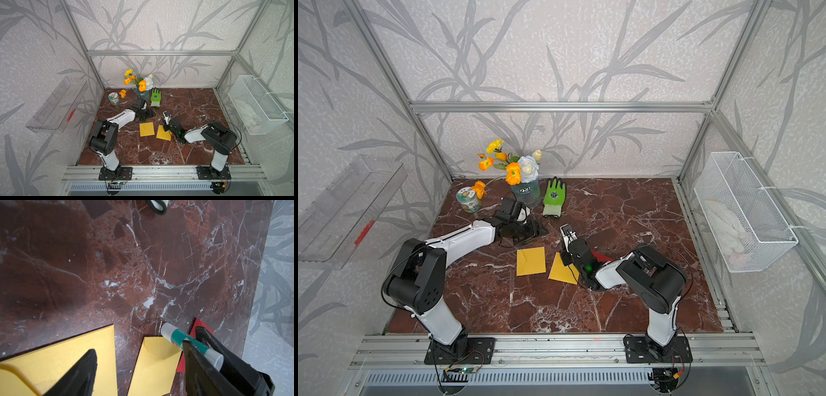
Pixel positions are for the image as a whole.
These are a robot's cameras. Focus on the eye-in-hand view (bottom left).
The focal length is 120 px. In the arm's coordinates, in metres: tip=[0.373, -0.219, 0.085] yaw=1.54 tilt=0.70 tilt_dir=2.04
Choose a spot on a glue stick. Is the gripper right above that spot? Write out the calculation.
Glue stick: at (178, 337)
Where the gripper would land: (108, 321)
Offset right in the image ≈ 0.094 m
Offset up in the image ≈ -0.036 m
Image right, in the arm's axes = (cos(yaw), sin(yaw)) = (cos(1.54), sin(1.54)) = (0.031, 1.000)
Image up, in the arm's axes = (-sin(yaw), cos(yaw)) = (-1.000, 0.031)
Move = offset right · image right + offset up · image up = 0.094 · (0.031, 1.000) + (-0.036) · (-1.000, 0.031) = (0.039, 0.093) m
Target = tip + move = (0.373, -0.219) + (0.039, 0.093) = (0.412, -0.126) m
Distance to move = √(0.039² + 0.093²) = 0.101 m
Lined up (within 0.02 m)? 0.101 ≥ 0.02, so no
